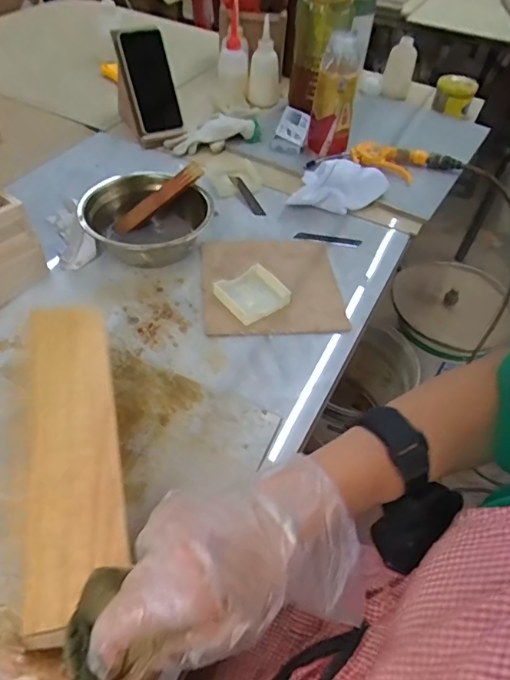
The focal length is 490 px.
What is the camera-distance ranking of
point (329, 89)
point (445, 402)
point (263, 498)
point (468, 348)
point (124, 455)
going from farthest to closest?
point (468, 348) → point (329, 89) → point (124, 455) → point (445, 402) → point (263, 498)

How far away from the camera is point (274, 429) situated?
0.507m

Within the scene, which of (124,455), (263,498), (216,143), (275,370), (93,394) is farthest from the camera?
(216,143)

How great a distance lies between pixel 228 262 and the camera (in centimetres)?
68.6

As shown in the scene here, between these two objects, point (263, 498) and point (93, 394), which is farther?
point (93, 394)

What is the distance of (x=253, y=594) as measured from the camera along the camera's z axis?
0.865 ft

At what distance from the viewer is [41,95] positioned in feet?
3.646

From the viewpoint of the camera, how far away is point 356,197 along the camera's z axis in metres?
0.769

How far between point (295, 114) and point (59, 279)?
0.585m

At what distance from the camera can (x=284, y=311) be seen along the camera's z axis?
0.620 meters

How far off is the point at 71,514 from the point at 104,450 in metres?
0.051

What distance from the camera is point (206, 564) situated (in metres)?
0.259

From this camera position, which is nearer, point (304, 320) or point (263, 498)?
point (263, 498)

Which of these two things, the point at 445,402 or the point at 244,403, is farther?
the point at 244,403

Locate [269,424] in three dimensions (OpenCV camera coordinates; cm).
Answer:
(1.5, 8.8, 50.9)

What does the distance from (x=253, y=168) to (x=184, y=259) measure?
269 mm

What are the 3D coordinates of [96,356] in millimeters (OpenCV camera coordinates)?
(-138, 14, 428)

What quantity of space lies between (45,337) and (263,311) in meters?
0.274

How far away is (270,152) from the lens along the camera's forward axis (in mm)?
902

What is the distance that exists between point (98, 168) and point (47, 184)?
0.095 m

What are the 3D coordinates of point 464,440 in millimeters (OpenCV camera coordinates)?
(148, 71, 347)

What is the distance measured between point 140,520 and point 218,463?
0.086m

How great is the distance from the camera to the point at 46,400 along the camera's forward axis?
1.247 ft
